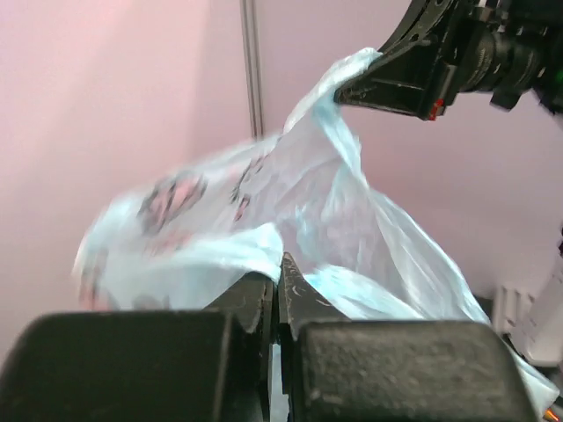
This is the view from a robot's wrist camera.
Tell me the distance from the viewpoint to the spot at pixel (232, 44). 0.881 m
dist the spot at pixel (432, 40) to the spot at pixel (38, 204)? 0.622 m
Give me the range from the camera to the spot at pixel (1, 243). 0.538 m
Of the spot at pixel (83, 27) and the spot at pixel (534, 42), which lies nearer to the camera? the spot at pixel (534, 42)
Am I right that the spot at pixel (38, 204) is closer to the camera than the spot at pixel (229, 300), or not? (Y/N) N
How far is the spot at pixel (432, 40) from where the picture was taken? 0.284 m
